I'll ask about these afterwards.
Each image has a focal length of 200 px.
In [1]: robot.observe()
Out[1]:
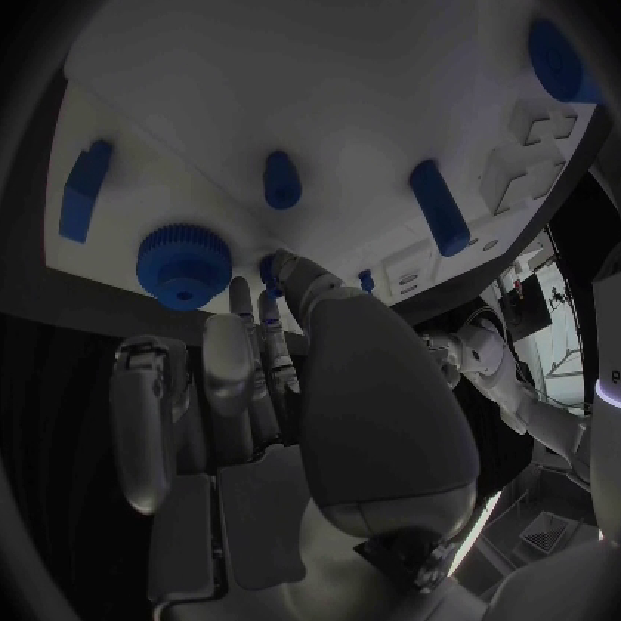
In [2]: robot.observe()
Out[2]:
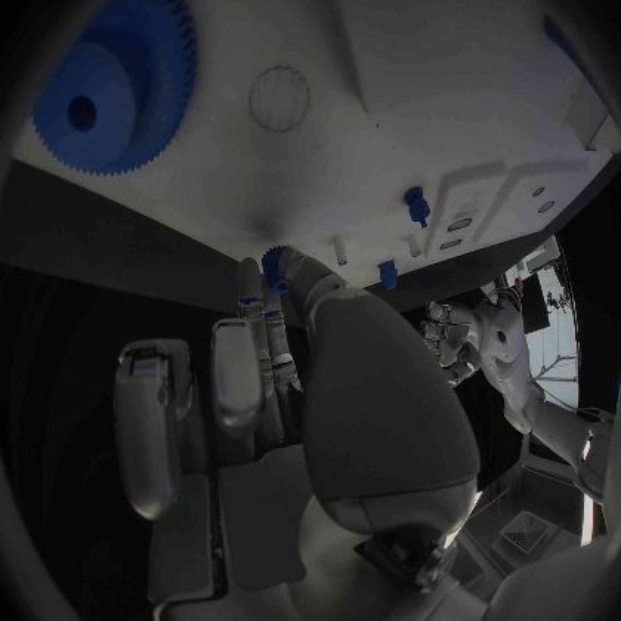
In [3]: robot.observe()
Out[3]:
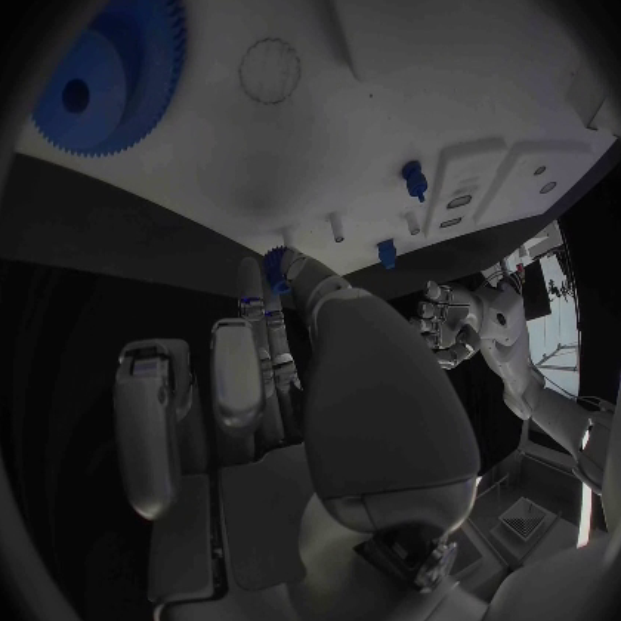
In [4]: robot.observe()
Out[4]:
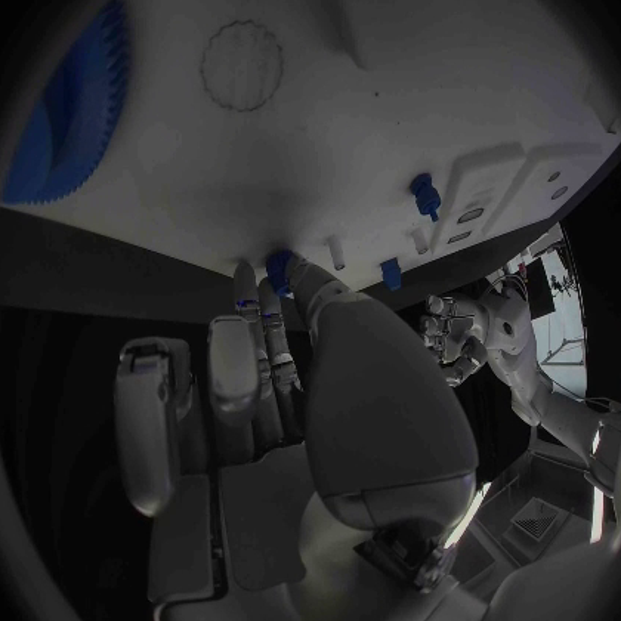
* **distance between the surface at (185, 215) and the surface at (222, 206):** 1.9 cm
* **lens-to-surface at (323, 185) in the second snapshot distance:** 11.0 cm
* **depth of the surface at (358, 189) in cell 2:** 11.7 cm
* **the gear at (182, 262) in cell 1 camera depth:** 10.0 cm
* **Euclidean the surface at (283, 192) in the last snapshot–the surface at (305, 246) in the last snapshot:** 5.3 cm
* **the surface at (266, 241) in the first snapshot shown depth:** 13.1 cm
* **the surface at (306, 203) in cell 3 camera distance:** 14.0 cm
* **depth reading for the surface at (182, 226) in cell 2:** 10.9 cm
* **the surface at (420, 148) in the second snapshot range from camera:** 8.9 cm
